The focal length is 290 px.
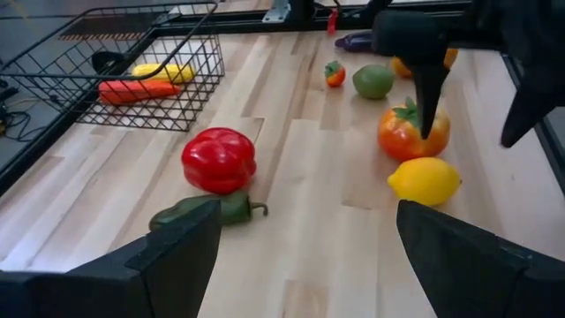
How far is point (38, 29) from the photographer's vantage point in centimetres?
344.2

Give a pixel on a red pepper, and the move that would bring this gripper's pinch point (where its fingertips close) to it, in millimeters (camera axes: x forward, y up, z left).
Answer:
(219, 159), offset (211, 22, 84)

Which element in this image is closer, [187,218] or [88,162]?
[187,218]

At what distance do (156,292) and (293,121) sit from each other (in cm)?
38.8

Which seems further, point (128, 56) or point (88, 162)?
point (128, 56)

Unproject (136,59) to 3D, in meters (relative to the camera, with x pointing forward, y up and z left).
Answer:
(0.641, 0.231, 0.336)

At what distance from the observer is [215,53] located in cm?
59.5

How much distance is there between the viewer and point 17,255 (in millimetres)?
353

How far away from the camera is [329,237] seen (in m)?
0.31

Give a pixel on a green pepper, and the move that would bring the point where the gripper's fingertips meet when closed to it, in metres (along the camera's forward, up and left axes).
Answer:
(235, 208), offset (0.207, -0.033, 0.065)

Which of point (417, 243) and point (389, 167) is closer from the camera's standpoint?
point (417, 243)

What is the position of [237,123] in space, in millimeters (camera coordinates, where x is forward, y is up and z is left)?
(455, 61, 75)

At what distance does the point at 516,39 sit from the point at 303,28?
487 millimetres

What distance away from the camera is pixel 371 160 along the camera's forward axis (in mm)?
369

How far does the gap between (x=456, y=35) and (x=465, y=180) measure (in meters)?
0.18

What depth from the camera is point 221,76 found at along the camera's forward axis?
0.55 meters

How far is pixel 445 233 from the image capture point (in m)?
0.08

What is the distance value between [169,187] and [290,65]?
1.028 ft

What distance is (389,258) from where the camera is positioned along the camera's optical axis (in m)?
0.29
